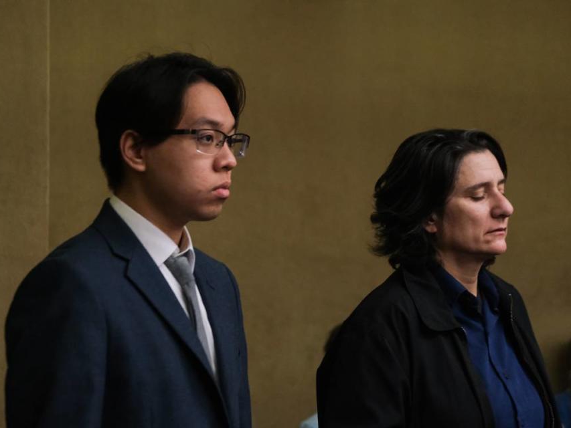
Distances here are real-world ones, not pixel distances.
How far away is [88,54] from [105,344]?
6208 millimetres

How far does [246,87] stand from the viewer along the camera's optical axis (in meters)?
11.2

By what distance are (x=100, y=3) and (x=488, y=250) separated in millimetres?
4845

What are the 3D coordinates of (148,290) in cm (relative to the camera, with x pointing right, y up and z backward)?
(-28, -16, -435)

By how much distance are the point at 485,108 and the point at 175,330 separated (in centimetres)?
844

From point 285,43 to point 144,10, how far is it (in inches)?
45.0

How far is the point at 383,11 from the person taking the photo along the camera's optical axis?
1208cm

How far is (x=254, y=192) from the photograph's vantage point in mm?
11258

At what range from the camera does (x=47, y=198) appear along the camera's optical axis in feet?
30.7

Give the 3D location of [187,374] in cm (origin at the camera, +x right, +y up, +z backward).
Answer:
(-20, -33, -432)

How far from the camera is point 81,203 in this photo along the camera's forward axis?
1008 cm

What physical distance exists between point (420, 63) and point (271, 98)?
1.25 meters

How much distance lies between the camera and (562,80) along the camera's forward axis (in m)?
13.0

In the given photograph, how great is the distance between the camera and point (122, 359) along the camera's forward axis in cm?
413

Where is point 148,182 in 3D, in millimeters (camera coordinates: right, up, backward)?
(-298, 68, -4566)

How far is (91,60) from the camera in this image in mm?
10194

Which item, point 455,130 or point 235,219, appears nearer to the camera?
point 455,130

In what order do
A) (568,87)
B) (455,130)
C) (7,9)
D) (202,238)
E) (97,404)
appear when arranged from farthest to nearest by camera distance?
(568,87) > (202,238) > (7,9) > (455,130) > (97,404)

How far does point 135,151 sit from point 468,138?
173 cm

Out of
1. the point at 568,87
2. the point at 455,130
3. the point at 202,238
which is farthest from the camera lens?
the point at 568,87

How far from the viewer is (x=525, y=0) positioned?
42.3ft

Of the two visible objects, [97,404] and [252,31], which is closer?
[97,404]

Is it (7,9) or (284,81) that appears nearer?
(7,9)
